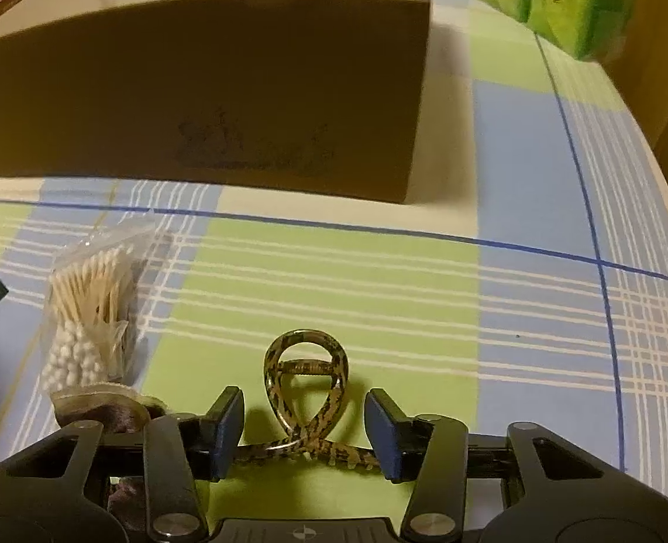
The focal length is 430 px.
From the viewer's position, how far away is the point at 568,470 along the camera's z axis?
0.071 m

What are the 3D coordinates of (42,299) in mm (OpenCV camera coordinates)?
(-168, 14, 211)

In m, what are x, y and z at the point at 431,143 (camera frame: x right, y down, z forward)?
(0.064, -0.084, 0.274)

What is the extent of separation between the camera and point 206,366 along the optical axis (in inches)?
7.46

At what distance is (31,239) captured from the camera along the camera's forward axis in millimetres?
239

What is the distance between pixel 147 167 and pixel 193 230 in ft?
0.189

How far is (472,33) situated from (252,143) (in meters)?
0.298

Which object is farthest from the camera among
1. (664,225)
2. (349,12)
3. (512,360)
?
(664,225)

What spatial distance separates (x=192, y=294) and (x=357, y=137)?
0.372 ft

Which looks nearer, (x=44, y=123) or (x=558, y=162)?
(x=44, y=123)

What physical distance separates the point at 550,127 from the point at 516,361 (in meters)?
0.197

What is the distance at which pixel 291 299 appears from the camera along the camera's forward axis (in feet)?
0.687

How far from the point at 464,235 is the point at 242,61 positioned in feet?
0.473

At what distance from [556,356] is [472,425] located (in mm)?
57

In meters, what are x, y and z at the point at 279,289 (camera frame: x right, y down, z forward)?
(-0.026, 0.009, 0.213)

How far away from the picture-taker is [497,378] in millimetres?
184

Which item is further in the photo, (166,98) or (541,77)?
(541,77)

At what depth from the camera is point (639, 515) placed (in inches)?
1.94

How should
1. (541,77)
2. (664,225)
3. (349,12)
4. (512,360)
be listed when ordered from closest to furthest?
1. (349,12)
2. (512,360)
3. (664,225)
4. (541,77)

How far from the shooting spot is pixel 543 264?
0.219 meters

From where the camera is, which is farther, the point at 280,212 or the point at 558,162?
the point at 558,162

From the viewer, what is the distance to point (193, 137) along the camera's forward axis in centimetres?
22.4

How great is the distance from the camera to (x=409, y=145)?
20.8cm
